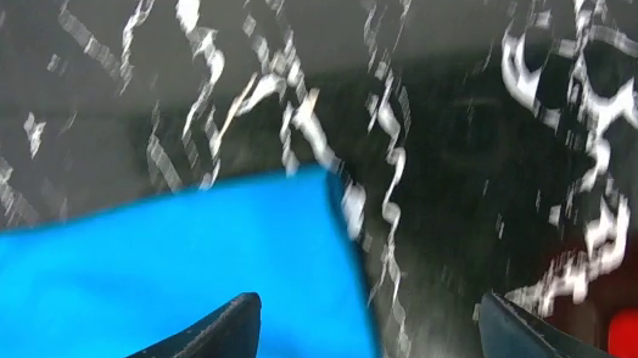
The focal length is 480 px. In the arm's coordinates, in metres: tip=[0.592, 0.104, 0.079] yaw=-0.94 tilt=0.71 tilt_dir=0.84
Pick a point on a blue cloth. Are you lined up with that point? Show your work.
Blue cloth: pixel (78, 295)
Where the gripper would land if lowered vertically: (396, 261)
Gap right in the picture ≈ -0.161 m
Gap up in the picture ≈ -0.022 m
Picture right, in the arm's axes = (cos(yaw), sin(yaw)) = (cos(-0.94), sin(-0.94)) = (0.590, -0.808)
Picture up, in the arm's axes = (-sin(yaw), cos(yaw)) = (0.808, 0.590)
Move = gap right * picture right + gap up * picture up = -0.161 * (0.590, -0.808) + (-0.022) * (0.808, 0.590) = (-0.113, 0.117) m
Goal = tip + move = (0.592, 0.104) + (-0.113, 0.117) = (0.479, 0.221) m
Length of the move = sqrt((-0.113)^2 + 0.117^2) = 0.163 m
Lined up (within 0.02 m)? 0.163 >= 0.02, so no
